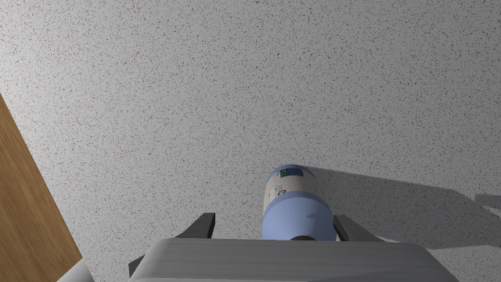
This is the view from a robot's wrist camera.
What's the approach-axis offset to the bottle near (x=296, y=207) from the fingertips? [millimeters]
The fingertips would draw level with the bottle near (x=296, y=207) after a forward move of 40 millimeters.
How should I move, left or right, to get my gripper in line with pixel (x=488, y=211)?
To reach pixel (x=488, y=211), the hand has to go right.
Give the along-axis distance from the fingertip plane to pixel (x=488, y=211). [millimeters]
The approach depth from the fingertips to pixel (x=488, y=211) is about 128 millimeters.
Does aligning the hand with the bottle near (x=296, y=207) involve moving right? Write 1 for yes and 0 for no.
1
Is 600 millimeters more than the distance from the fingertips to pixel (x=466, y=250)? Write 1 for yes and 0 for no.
1
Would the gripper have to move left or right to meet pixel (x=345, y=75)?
With the gripper as reference, pixel (x=345, y=75) sits to the right.
